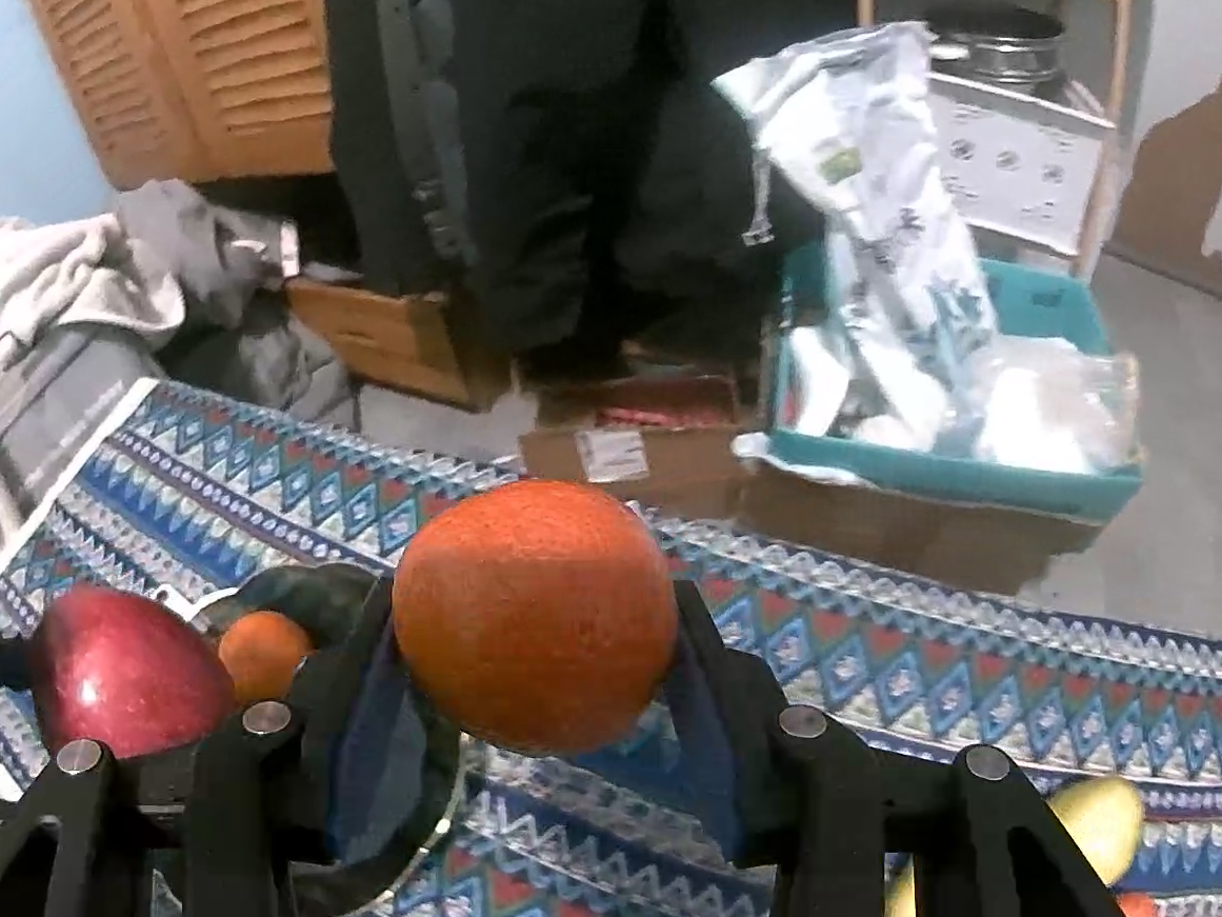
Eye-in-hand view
(1) To approach the apple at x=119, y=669 from the side facing the large orange at x=535, y=612, do I come in from the right or left, in the camera view?
Solution: right
(2) With x increasing rightward in the image, would sorting the list [the apple, the large orange at x=535, y=612] by descending x leave it unchanged?
Solution: no
(3) In a selfie-style mirrored version of this photo, is the small orange at x=259, y=650 on the right side?
Solution: yes
